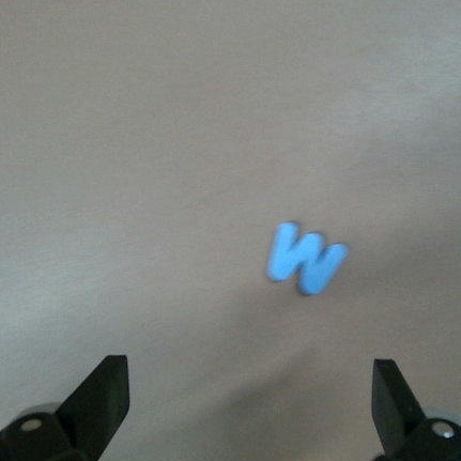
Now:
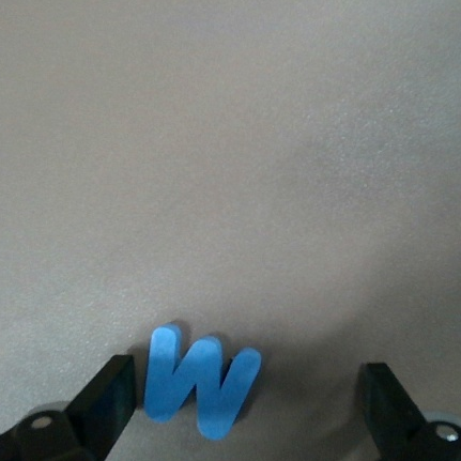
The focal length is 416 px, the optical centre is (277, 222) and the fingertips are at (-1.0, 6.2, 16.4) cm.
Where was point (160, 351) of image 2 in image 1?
[282, 237]
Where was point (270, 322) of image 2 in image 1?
[353, 229]
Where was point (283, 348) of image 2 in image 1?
[361, 247]
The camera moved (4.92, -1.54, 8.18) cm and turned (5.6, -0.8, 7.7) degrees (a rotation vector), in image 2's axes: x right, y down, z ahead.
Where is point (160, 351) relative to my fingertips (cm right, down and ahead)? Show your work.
In image 1: (282, 237)
Lens distortion: small
Corrected for the turn = (282, 237) rotated by (-5.6, 0.8, -7.7) degrees = (293, 277)
Parallax in x = 293 − 160 = 133 px
Pixels from centre = 293 − 277 = 16 px
Depth = (focal length × move right − pixels from centre × move ahead) ÷ parallax = (416 × 4.92 − 16 × 8.18) ÷ 133 = (2046.72 − 130.88) ÷ 133 = 1915.84 ÷ 133 = 14.4 cm
Right of the camera = (x − centre x) × depth ÷ focal length = (160 − 277) × 14.4 ÷ 416 = -4.0 cm
Down from the camera = (y − centre y) × depth ÷ focal length = (351 − 222) × 14.4 ÷ 416 = 4.5 cm
From the fingertips = (right, down, depth) − fingertips = (-4.0, 4.5, 14.4) − (-1.0, 6.2, 16.4) = (-3.0, -1.7, -2.0) cm
Would closing now pinch that exact spot? no
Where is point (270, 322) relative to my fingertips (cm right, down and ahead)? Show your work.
In image 1: (353, 229)
Lens distortion: small
Corrected for the turn = (353, 229) rotated by (-5.6, 0.8, -7.7) degrees = (362, 259)
Parallax in x = 362 − 270 = 92 px
Pixels from centre = 362 − 277 = 85 px
Depth = (focal length × move right − pixels from centre × move ahead) ÷ parallax = (416 × 4.92 − 85 × 8.18) ÷ 92 = (2046.72 − 695.3) ÷ 92 = 1351.42 ÷ 92 = 14.7 cm
Right of the camera = (x − centre x) × depth ÷ focal length = (270 − 277) × 14.7 ÷ 416 = -0.2 cm
Down from the camera = (y − centre y) × depth ÷ focal length = (322 − 222) × 14.7 ÷ 416 = 3.5 cm
From the fingertips = (right, down, depth) − fingertips = (-0.2, 3.5, 14.7) − (-1.0, 6.2, 16.4) = (0.8, -2.7, -1.7) cm
Would closing now pinch that exact spot? no
